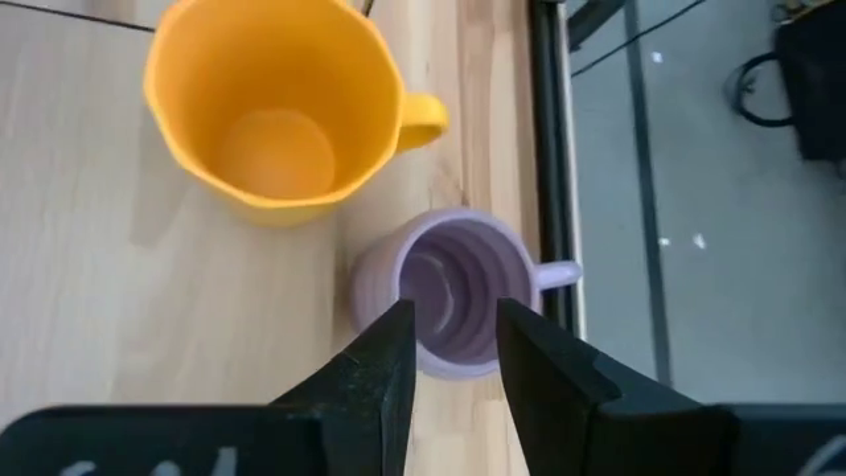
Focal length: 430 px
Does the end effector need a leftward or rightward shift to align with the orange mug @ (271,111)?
left
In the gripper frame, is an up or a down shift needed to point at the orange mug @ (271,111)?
up
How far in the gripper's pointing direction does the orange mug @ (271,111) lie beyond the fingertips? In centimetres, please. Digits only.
14.8
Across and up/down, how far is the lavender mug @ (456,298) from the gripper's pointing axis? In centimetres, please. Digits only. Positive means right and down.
1.3, 8.0
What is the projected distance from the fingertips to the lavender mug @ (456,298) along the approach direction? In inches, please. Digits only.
6.2
